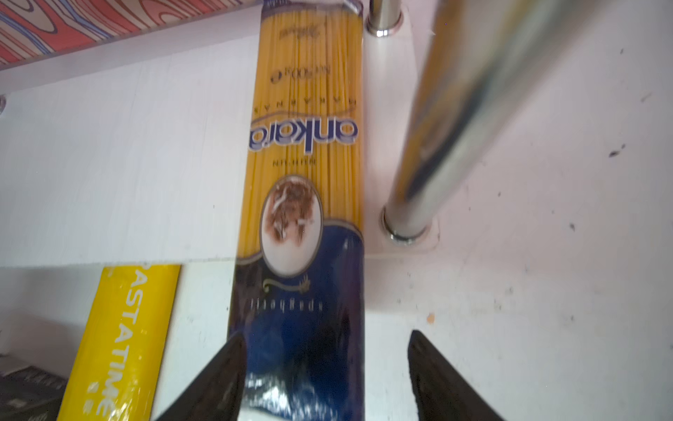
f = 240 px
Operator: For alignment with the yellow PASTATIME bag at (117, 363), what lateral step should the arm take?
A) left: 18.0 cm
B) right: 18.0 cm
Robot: A
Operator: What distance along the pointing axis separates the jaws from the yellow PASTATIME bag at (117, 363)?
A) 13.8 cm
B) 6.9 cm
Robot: B
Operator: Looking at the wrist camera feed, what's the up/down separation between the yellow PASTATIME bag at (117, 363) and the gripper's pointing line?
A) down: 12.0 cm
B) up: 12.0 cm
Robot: A
